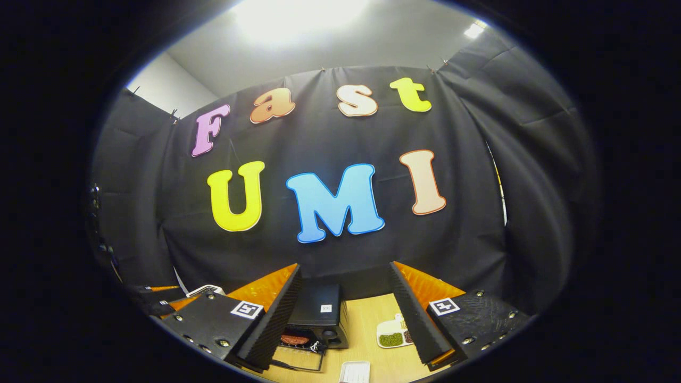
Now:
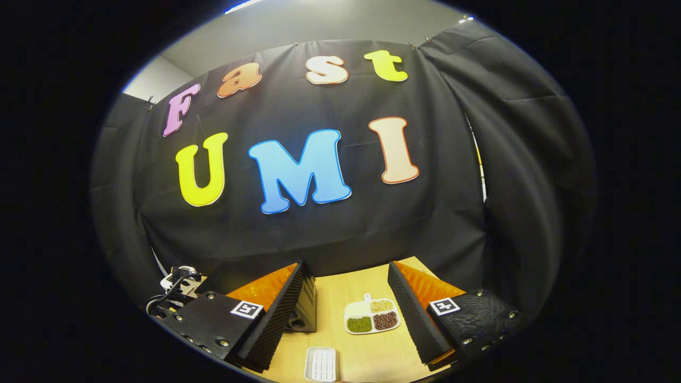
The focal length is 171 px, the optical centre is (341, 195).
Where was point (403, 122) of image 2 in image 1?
[431, 155]
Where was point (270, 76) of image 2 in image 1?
[302, 104]
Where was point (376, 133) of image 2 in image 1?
[406, 166]
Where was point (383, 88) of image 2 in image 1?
[410, 119]
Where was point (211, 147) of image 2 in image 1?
[247, 175]
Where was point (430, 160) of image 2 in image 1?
[455, 190]
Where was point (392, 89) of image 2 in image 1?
[418, 119]
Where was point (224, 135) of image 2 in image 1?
[261, 164]
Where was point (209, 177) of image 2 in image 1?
[245, 205]
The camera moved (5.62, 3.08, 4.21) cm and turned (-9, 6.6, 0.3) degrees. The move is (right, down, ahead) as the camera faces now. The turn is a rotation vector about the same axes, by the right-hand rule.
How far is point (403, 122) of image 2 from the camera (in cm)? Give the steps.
Match in image 1: (431, 155)
Lens distortion: too large to triangulate
Depth by eye ≈ 58.6 cm
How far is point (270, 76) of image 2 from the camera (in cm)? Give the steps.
Match in image 1: (302, 104)
Lens distortion: too large to triangulate
Depth by eye ≈ 50.4 cm
